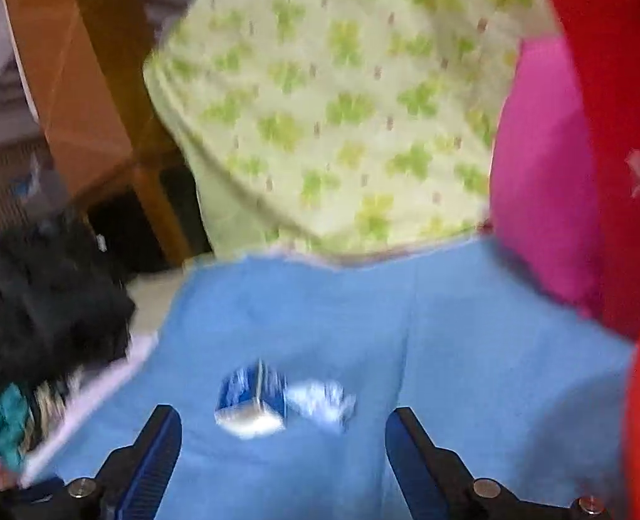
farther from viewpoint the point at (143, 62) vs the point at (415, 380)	the point at (143, 62)
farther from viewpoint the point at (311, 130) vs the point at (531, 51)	the point at (311, 130)
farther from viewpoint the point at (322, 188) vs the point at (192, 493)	the point at (322, 188)
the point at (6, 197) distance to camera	318.4 cm
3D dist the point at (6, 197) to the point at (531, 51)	465.5 cm
